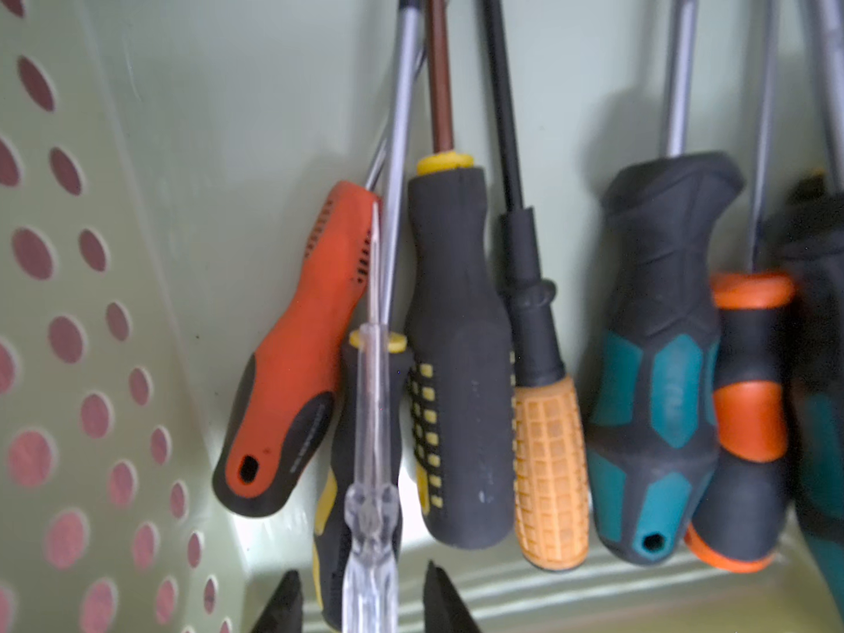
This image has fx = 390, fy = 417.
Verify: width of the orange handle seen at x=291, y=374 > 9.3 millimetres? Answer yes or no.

Yes

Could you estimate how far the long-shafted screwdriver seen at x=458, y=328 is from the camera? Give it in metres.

0.097 metres

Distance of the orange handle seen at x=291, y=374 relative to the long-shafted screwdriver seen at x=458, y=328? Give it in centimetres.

4.3 centimetres

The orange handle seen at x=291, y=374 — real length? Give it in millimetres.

85 millimetres

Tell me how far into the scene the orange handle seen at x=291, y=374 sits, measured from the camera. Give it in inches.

3.9 inches

